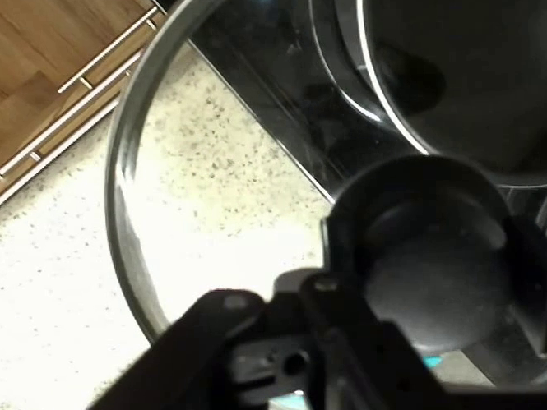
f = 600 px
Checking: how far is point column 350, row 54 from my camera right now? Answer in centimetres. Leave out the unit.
34.6
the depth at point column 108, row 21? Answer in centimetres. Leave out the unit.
118.3
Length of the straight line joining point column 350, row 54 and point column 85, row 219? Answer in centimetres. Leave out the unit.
22.0
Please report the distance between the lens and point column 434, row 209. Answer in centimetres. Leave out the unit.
14.7
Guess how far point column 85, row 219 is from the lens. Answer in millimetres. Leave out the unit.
434
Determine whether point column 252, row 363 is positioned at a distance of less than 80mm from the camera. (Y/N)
N
